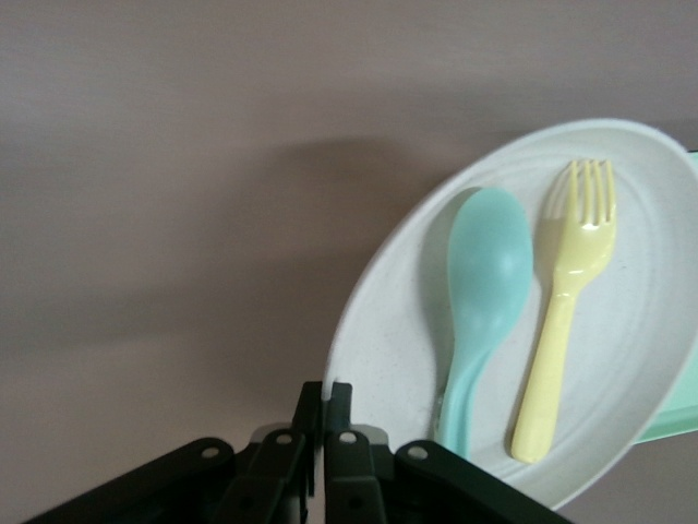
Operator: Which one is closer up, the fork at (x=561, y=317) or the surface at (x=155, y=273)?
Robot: fork at (x=561, y=317)
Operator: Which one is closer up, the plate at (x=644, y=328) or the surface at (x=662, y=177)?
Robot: surface at (x=662, y=177)
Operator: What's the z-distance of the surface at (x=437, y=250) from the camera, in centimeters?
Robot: 16.2
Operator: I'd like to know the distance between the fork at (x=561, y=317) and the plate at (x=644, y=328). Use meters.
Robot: 0.058
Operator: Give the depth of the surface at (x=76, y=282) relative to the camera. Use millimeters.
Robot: 245
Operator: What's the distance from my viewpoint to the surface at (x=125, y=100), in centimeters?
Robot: 22.1
